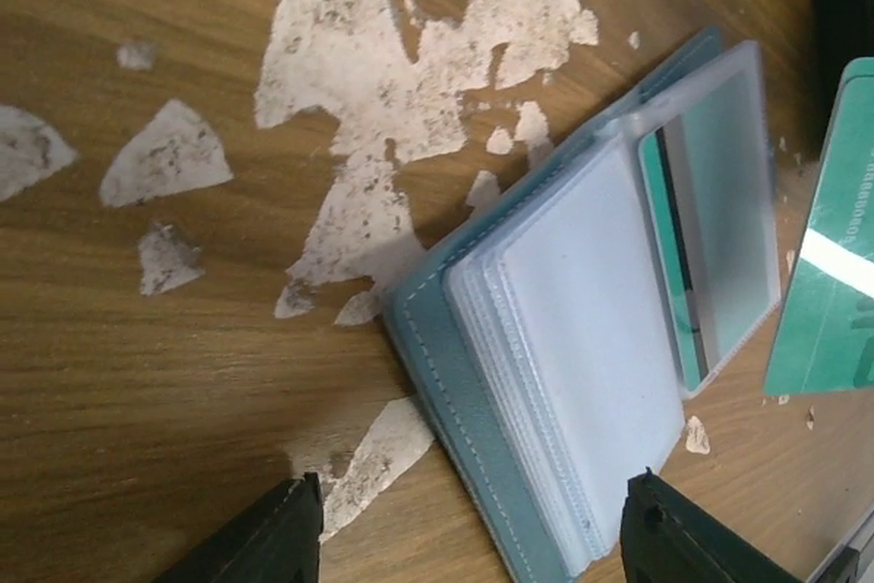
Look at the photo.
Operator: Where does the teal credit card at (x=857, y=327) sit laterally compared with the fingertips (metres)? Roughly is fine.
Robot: Should be 0.11 metres right.
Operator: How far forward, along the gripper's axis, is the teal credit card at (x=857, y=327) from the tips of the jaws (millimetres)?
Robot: Looks like 66 millimetres.
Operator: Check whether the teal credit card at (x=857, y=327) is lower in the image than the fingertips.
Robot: No.
